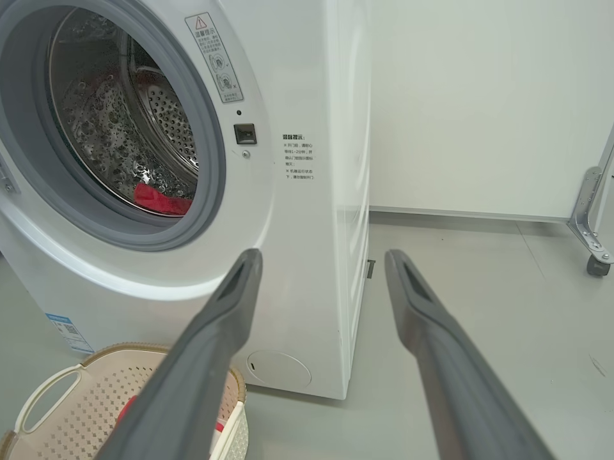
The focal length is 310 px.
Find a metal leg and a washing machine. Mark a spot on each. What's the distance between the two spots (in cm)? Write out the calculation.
Metal leg: pixel (602, 259), depth ~ 71.0 cm
Washing machine: pixel (47, 98), depth ~ 42.0 cm
Offset across the image ~ 106.7 cm
Depth offset = 71.0 - 42.0 = 29.0 cm
Straight-line distance = sqrt(offset across the image**2 + depth offset**2) = sqrt(106.7**2 + 29.0**2) = 110.6 cm
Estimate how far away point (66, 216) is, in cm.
43.4
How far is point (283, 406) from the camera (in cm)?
53.4
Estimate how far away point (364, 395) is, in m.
0.542
